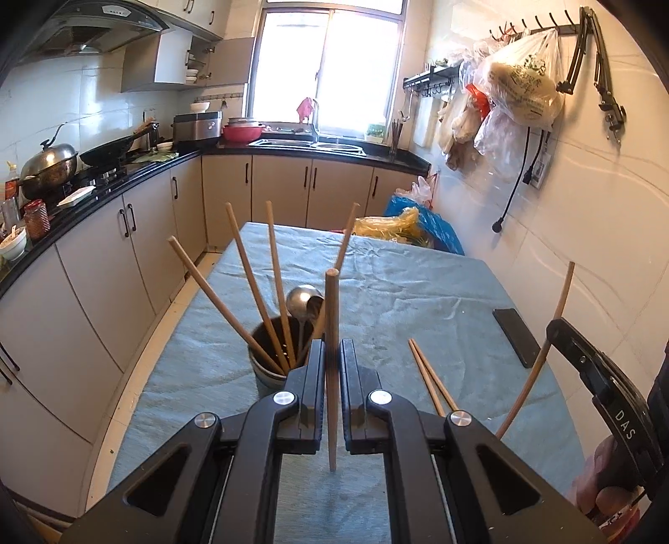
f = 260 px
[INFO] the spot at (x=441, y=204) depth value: 123.7 cm
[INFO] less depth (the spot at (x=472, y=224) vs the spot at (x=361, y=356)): the spot at (x=361, y=356)
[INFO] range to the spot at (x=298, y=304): 27.6 cm
